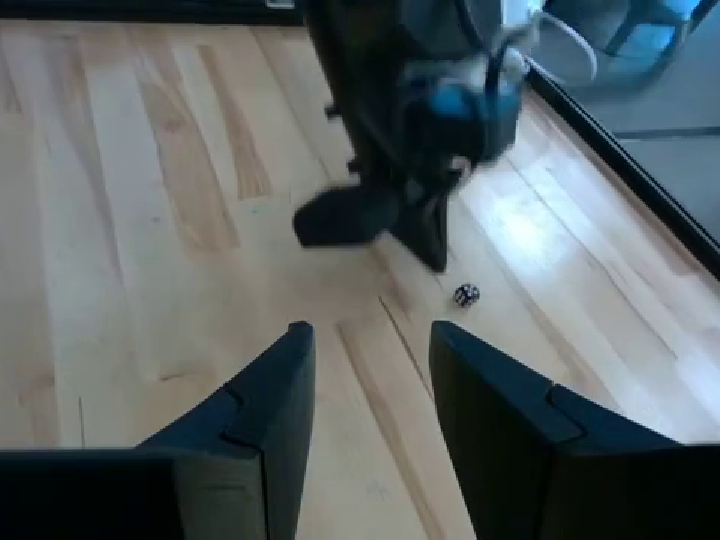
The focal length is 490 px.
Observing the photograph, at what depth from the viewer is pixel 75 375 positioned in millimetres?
281

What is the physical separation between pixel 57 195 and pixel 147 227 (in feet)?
0.24

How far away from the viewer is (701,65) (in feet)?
11.19

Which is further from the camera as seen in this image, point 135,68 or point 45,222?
point 135,68

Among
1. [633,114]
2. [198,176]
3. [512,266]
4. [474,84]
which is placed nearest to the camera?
[474,84]

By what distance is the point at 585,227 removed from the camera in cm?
50.0

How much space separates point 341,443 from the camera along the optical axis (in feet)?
0.98

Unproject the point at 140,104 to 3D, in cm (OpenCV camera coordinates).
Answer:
(-20.3, -15.3, 44.0)

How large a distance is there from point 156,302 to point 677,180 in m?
2.74

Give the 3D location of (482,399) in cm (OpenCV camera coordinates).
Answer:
(1.9, 2.0, 7.8)

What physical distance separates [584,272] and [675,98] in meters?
3.18

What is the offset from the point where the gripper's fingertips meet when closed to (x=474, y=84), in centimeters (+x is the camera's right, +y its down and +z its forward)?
(6.0, -12.4, 17.3)

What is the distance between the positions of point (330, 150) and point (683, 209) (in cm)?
38.5

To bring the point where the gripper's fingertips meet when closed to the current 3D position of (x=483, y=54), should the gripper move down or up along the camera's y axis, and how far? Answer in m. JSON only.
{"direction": "up", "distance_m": 0.131}

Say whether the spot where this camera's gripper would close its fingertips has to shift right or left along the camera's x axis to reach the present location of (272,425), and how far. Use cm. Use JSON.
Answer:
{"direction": "left", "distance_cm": 1.7}

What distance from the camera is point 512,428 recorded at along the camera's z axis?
69mm

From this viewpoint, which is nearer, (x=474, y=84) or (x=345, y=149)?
(x=474, y=84)

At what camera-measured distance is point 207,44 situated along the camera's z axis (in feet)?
1.73

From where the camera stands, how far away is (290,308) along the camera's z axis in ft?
1.15

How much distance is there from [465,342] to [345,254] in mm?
303

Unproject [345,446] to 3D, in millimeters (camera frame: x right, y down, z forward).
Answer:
(-9, 108, 300)

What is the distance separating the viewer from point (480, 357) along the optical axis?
0.09m

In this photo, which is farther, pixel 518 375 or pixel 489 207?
pixel 489 207

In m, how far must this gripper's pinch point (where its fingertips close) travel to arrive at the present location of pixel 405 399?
0.23

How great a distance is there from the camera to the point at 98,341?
0.973 ft

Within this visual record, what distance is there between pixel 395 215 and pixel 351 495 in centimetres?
16.8

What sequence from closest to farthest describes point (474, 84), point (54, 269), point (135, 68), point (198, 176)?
point (474, 84)
point (54, 269)
point (198, 176)
point (135, 68)
